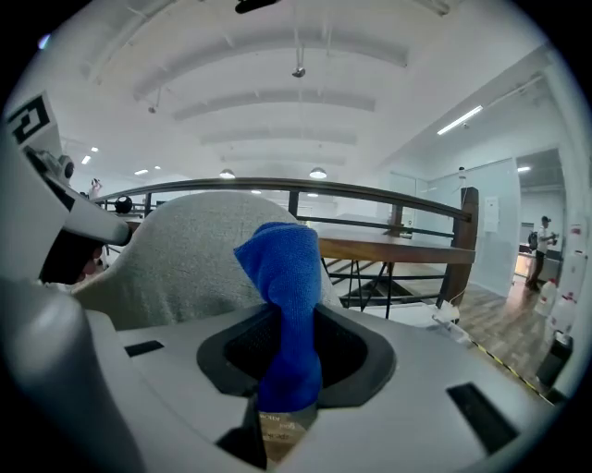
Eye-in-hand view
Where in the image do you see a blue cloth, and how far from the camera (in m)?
(285, 306), 0.08m
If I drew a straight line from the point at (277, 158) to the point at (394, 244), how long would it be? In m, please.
around 5.85m
